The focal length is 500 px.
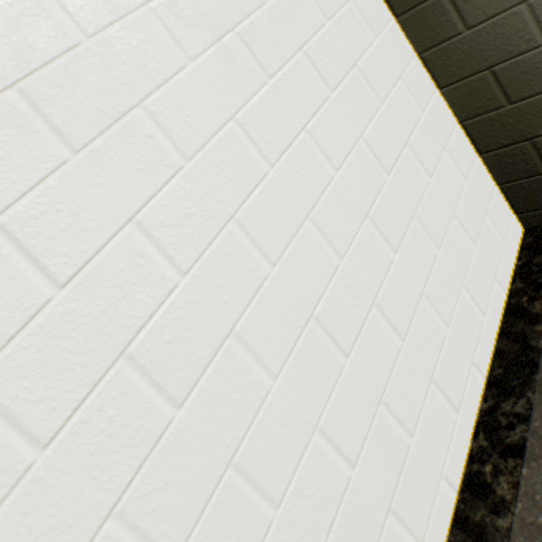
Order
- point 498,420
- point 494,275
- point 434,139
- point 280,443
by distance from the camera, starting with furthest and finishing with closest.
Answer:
1. point 494,275
2. point 434,139
3. point 498,420
4. point 280,443

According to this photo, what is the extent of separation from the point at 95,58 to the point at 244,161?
422mm

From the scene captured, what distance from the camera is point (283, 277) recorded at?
1266mm

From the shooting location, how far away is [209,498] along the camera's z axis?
1.06m

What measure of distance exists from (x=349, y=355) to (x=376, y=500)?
1.16 feet

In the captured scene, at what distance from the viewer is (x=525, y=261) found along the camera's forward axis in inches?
83.4

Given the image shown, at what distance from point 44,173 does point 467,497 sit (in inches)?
57.4

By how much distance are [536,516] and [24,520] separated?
1.26m

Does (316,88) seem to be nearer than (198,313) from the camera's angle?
No

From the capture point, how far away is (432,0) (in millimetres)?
1715

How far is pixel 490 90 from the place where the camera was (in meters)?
1.87

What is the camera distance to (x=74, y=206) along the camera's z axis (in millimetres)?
924

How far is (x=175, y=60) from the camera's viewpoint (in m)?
1.12

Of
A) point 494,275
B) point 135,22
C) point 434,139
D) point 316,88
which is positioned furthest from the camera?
point 494,275

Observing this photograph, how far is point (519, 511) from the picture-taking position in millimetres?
1488

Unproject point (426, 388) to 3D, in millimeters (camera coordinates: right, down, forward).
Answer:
(460, 336, 1605)

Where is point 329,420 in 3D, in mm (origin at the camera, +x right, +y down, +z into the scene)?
(137, 351, 1309)

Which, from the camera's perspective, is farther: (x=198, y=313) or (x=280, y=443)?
(x=280, y=443)

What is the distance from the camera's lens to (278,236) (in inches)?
50.1

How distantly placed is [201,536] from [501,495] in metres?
0.93

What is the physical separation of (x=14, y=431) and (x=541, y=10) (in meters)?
1.87

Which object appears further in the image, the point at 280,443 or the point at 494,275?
the point at 494,275

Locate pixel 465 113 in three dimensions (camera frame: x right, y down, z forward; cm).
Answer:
(78, -64, 199)
